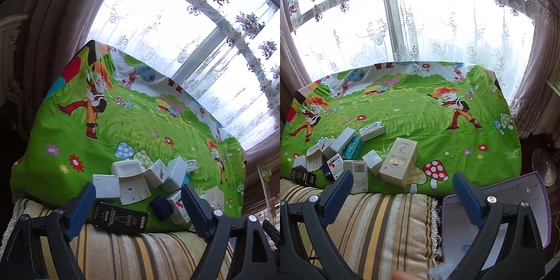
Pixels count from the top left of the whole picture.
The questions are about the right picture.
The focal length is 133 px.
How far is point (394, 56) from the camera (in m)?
0.674
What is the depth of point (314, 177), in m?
0.295
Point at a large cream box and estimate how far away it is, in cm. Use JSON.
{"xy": [398, 161], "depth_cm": 26.4}
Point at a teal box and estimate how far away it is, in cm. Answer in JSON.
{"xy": [351, 147], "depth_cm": 32.7}
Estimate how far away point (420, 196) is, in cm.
24.7
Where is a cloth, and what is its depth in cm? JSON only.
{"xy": [422, 112], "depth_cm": 43.1}
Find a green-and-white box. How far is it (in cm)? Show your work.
Position in the image: (371, 130)
Opposite edges: (360, 136), (384, 126)
Span in the image = sqrt((384 - 360)^2 + (136 - 126)^2) = 26 px
Physical span: about 7.5 cm
Distance from the camera = focal length * physical span / span in the image = 133 * 7.5 / 26 = 38.4 cm
